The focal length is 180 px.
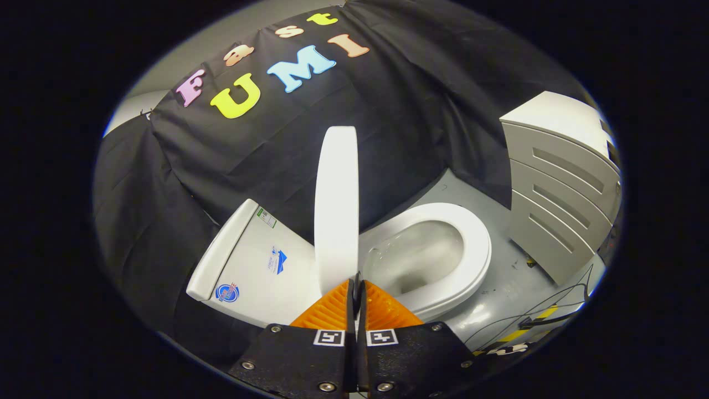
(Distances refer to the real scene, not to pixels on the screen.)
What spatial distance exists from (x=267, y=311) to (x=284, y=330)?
0.994ft

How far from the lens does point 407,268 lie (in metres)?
0.559

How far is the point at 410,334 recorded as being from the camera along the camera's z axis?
6.1 cm

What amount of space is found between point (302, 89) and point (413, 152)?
84.7cm

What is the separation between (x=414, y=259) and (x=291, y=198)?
78.6 centimetres

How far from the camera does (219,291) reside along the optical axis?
20.8 centimetres

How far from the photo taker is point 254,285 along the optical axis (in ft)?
0.946

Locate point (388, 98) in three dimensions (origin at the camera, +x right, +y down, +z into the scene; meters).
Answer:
(0.175, -0.772, 0.936)

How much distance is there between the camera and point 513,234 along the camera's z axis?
0.540m

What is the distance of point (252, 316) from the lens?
232 mm

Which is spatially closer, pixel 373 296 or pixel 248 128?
pixel 373 296

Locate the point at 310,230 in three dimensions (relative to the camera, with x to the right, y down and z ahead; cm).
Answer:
(-31.9, 17.7, 113.0)

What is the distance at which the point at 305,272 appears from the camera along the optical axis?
1.452ft

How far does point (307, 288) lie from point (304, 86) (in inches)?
44.62

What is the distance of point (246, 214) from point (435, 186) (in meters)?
1.143

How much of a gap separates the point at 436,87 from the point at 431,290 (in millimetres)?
1155

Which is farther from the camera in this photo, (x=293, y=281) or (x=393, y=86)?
(x=393, y=86)

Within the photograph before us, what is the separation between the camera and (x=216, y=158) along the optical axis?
2.515ft

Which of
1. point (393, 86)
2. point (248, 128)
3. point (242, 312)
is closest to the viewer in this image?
point (242, 312)

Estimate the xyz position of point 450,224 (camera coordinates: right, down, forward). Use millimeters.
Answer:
(224, 51, 412)

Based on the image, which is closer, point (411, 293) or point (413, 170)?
point (411, 293)

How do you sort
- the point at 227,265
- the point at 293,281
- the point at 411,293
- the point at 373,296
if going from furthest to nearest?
the point at 293,281 → the point at 411,293 → the point at 227,265 → the point at 373,296

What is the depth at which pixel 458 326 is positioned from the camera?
0.465 meters
